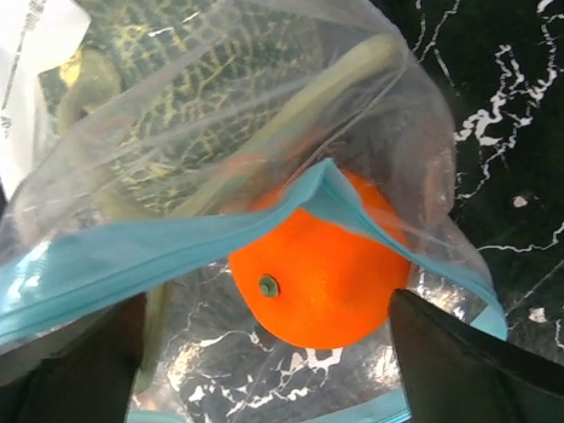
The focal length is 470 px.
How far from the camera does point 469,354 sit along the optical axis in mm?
92

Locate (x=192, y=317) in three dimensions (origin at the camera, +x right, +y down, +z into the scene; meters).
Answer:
(-0.053, 0.063, 0.278)

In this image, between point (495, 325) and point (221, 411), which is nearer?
point (495, 325)

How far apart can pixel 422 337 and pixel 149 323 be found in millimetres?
85

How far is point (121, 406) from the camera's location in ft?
0.40

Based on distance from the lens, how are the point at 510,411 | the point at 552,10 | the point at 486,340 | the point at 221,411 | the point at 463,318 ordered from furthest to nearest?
the point at 221,411, the point at 463,318, the point at 552,10, the point at 486,340, the point at 510,411

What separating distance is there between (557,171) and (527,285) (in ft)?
0.16

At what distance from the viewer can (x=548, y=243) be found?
19.4cm

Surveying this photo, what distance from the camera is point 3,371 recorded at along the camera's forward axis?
0.08 m

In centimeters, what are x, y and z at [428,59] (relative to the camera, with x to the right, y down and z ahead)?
(6.2, -6.4, 20.6)

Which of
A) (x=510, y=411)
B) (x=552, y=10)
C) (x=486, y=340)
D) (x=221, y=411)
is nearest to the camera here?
(x=510, y=411)

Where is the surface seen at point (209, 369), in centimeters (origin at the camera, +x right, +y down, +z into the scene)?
(-4.4, 9.5, 27.8)

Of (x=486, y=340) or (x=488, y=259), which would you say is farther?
(x=488, y=259)

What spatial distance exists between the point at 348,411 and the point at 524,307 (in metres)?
0.10

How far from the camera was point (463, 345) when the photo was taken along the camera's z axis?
0.10 meters

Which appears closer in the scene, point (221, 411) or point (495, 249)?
point (495, 249)

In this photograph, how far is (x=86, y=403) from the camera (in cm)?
10.0

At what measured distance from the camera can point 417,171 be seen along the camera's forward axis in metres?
0.20

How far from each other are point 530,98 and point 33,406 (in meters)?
0.20

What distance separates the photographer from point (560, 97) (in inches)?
7.36

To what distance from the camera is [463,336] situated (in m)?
0.10

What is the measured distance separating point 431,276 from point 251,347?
108 mm

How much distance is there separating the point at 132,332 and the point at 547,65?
0.593 ft
